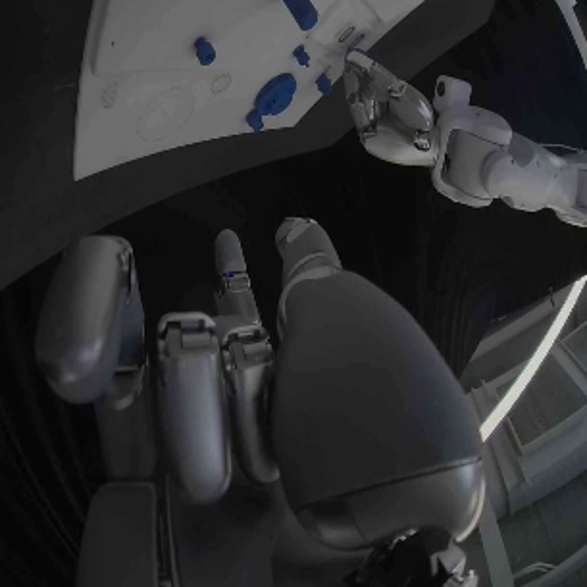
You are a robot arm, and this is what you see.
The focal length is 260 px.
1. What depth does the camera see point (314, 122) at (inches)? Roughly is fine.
20 in
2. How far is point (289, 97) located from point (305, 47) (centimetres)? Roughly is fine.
6 cm
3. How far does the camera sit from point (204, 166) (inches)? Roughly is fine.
15 in
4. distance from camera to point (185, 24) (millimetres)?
126 mm
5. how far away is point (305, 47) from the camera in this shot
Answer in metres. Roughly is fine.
0.25 m
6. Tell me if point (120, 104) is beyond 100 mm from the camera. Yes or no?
Yes
